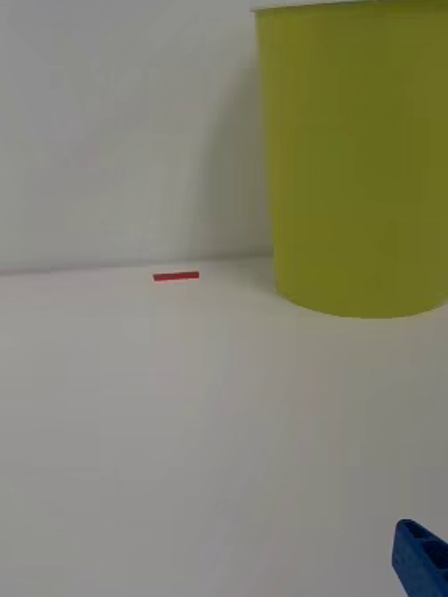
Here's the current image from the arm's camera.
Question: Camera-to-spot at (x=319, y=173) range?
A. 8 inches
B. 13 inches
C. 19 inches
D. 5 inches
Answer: C.

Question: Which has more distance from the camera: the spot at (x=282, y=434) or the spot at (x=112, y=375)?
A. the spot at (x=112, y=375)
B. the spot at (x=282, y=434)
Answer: A.

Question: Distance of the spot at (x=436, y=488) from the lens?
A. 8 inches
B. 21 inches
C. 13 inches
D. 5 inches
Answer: C.

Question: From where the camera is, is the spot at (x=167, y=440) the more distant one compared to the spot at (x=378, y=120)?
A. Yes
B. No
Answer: B.

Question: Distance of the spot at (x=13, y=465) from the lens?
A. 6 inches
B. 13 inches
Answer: B.

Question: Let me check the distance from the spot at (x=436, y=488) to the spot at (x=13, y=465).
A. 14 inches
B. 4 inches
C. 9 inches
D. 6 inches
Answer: C.

